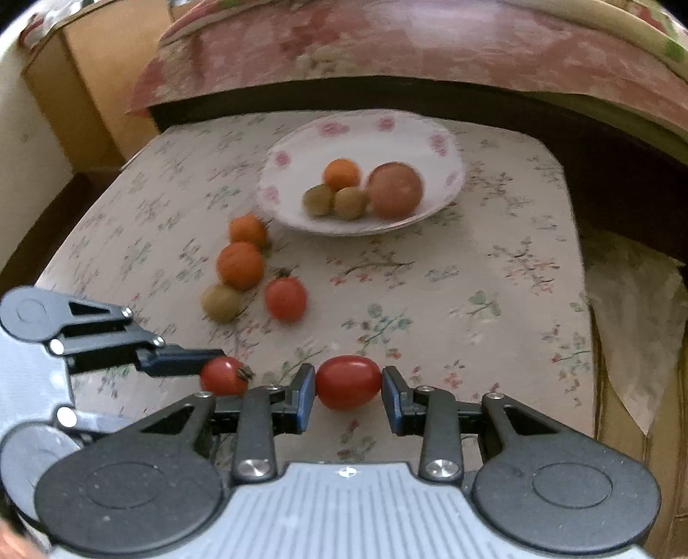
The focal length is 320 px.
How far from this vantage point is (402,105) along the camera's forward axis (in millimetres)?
329

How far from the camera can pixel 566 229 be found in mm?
221

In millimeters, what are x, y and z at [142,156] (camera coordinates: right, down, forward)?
(-325, -228, 402)

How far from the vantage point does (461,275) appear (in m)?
0.214

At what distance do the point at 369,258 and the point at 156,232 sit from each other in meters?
0.230

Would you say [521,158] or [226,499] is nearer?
[226,499]

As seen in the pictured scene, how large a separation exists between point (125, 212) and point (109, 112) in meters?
0.592

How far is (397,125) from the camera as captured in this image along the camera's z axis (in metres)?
0.290

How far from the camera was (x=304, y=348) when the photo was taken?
8.02 inches

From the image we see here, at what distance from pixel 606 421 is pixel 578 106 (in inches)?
17.86

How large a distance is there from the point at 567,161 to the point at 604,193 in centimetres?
7.2

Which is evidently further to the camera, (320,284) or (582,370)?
(320,284)

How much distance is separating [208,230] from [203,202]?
0.164 feet

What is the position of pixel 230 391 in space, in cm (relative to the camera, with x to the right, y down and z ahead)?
(-6.6, 5.3, 17.1)

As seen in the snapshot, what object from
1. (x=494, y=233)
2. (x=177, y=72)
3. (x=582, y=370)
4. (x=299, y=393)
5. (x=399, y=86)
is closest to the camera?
(x=299, y=393)

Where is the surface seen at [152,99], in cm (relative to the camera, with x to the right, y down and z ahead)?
(-32.2, -33.2, 38.6)

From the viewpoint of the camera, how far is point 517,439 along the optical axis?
6.0 cm

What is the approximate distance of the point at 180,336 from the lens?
0.221 meters

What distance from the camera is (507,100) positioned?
27.3 cm

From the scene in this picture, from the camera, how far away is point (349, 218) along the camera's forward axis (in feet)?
0.784

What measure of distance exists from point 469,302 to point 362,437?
0.359 ft

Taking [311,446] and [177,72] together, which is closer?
[311,446]

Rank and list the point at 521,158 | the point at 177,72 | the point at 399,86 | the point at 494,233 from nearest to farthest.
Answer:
the point at 494,233 < the point at 521,158 < the point at 399,86 < the point at 177,72
